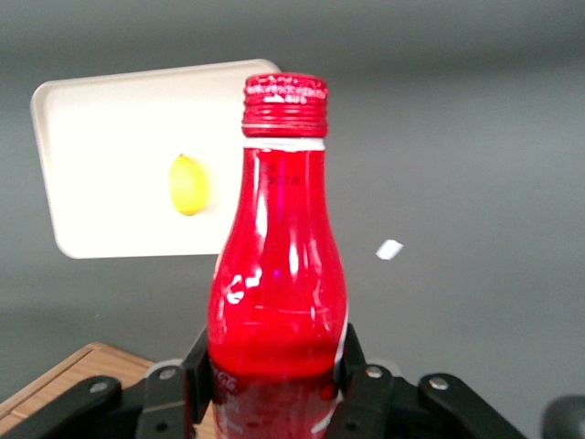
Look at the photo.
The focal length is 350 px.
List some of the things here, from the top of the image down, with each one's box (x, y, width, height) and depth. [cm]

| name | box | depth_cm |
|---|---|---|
| white tray | [31, 59, 248, 199] | 51.6 |
| yellow lemon | [169, 155, 40, 61] | 46.0 |
| small white paper piece | [376, 240, 27, 21] | 49.5 |
| wooden board | [0, 342, 216, 97] | 54.9 |

